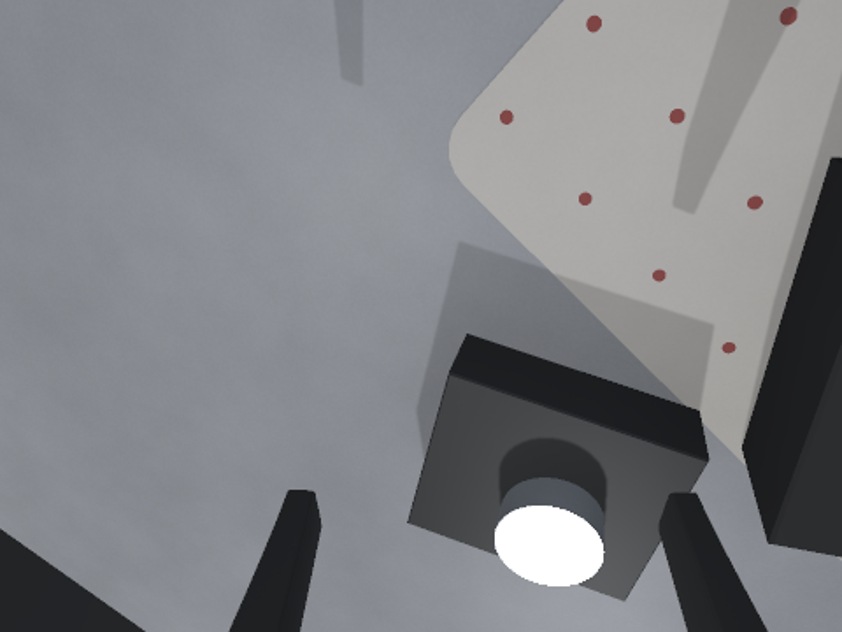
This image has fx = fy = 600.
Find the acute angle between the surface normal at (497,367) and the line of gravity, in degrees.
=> 90
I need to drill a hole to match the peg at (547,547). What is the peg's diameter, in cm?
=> 2.7
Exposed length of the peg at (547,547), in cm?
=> 1.0
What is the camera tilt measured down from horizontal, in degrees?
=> 58
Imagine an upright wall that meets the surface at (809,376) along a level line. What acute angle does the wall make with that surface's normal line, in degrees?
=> 90
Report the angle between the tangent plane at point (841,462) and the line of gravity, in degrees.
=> 90
